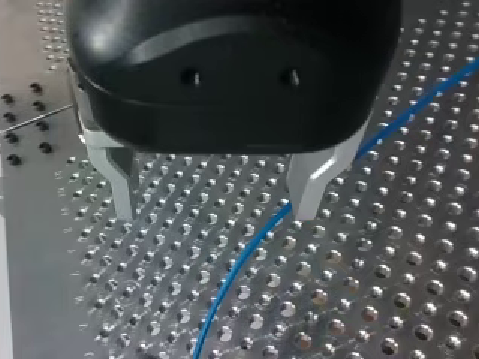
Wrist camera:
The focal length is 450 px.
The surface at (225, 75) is 216mm above the tabletop.
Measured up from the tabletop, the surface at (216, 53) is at 221mm.
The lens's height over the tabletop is 266mm.
